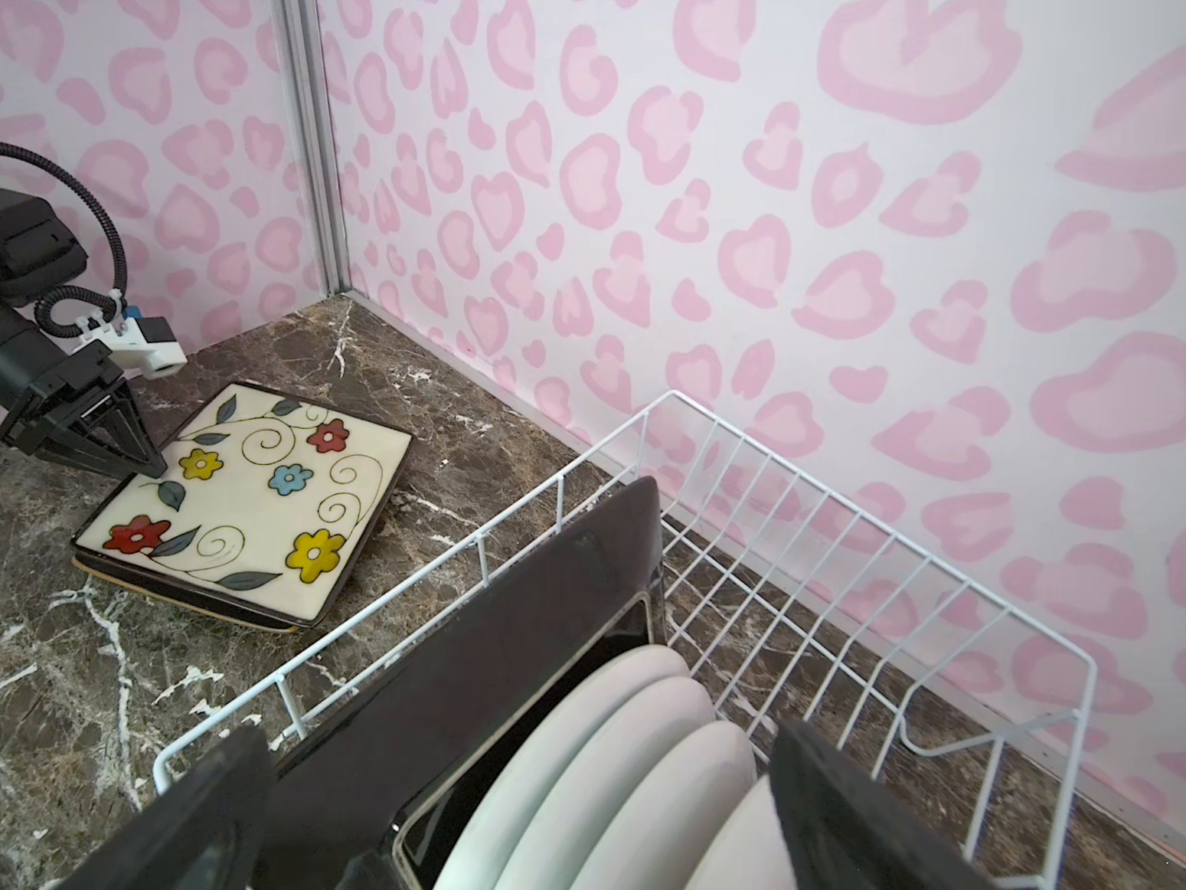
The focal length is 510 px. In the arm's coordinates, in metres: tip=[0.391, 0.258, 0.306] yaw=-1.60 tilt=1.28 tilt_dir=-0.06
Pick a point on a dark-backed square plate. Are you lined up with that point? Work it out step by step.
Dark-backed square plate: pixel (504, 619)
Going straight down, the gripper lands at: (486, 885)
Error right in the picture: about 0.001 m
Error up in the picture: about 0.070 m
Picture right, in the arm's axes = (cos(yaw), sin(yaw)) = (cos(-1.60), sin(-1.60)) = (-0.029, -1.000)
Picture up, in the arm's axes = (-sin(yaw), cos(yaw)) = (1.000, -0.029)
Move = error right * picture right + error up * picture up = 0.001 * (-0.029, -1.000) + 0.070 * (1.000, -0.029) = (0.070, -0.003) m
Target = tip + move = (0.391, 0.258) + (0.070, -0.003) = (0.461, 0.255) m
Distance to move = sqrt(0.070^2 + (-0.003)^2) = 0.070 m
Lined up (within 0.02 m)? 0.070 >= 0.02, so no
